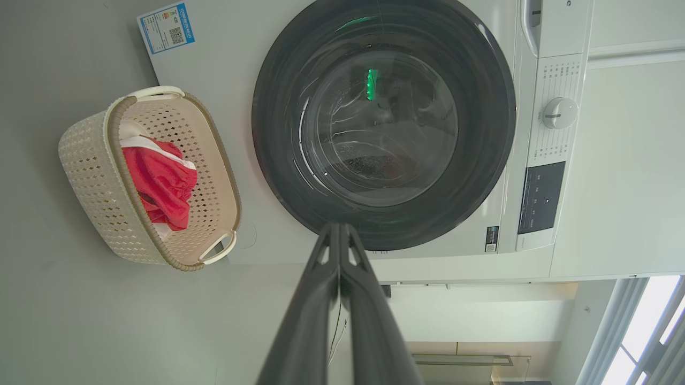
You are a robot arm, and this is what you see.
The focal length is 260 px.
> From the gripper camera's point of view, where exactly is the dial? Please answer with x, y, z in inches using the axes x right, y down, z forward.
(15.4, -6.5, 18.1)
> Write the position of the small blue label relative to the camera as x, y, z, in inches, using the axes x right, y down, z forward.
(-12.9, -12.9, 17.7)
